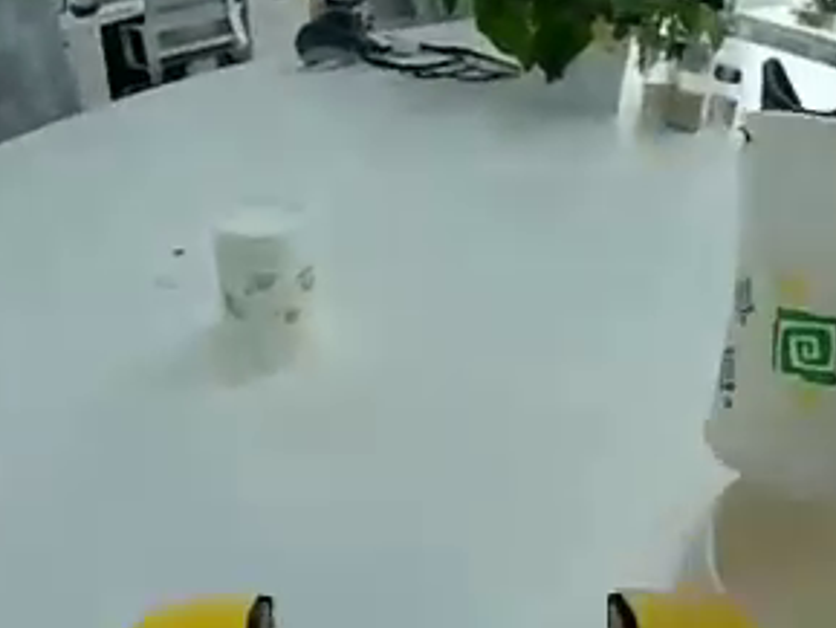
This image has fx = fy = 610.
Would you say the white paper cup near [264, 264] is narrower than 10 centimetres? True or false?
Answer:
True.
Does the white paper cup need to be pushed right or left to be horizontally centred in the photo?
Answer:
Right.
